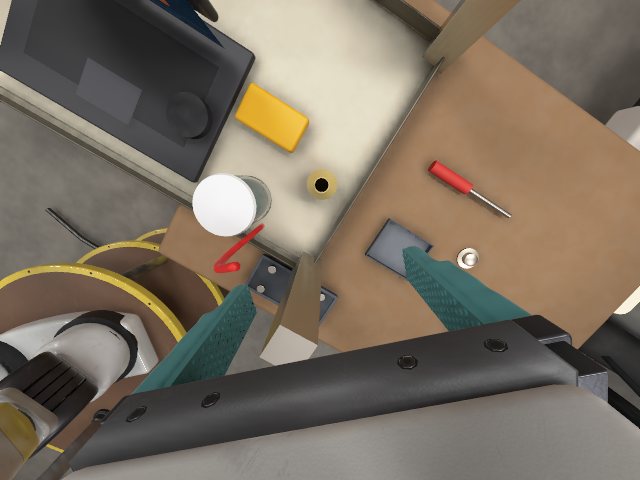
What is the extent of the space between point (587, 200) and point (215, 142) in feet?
2.83

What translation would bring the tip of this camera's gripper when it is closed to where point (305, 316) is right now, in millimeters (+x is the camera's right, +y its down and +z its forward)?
(-25, 78, 181)

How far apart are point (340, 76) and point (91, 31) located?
506mm

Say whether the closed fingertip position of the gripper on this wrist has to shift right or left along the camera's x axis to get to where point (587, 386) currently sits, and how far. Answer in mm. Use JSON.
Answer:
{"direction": "right", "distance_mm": 58}

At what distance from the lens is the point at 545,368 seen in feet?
0.17

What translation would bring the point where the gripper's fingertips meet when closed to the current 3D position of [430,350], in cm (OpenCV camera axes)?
(2.3, -0.2, -11.9)

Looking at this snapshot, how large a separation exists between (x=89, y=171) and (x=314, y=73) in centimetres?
154.1

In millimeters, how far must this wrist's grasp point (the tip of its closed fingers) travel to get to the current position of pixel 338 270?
476

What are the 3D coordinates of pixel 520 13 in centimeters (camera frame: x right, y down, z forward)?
(93.7, -105.9, 120.4)

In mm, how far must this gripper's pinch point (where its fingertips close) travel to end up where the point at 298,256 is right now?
457

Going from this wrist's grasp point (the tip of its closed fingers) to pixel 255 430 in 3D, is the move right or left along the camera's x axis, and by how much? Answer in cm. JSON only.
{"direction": "left", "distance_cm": 1.9}

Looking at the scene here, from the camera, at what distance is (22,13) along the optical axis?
511mm

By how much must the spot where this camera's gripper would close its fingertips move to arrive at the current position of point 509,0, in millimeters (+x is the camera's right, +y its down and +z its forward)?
(237, -335, 145)

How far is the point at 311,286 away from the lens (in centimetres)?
46.9

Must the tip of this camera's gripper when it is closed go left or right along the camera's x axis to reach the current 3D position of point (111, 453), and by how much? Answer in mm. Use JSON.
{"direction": "left", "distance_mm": 51}

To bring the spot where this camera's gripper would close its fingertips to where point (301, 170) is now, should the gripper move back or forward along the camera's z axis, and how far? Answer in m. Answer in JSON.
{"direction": "forward", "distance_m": 0.406}

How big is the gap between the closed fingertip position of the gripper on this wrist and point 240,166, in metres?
0.49

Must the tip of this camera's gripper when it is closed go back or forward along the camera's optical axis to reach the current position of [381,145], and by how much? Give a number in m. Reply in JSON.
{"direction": "forward", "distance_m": 0.389}

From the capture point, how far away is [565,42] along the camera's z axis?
4.022ft

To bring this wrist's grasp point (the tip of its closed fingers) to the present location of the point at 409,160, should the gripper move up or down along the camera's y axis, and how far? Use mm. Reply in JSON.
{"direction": "up", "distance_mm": 212}
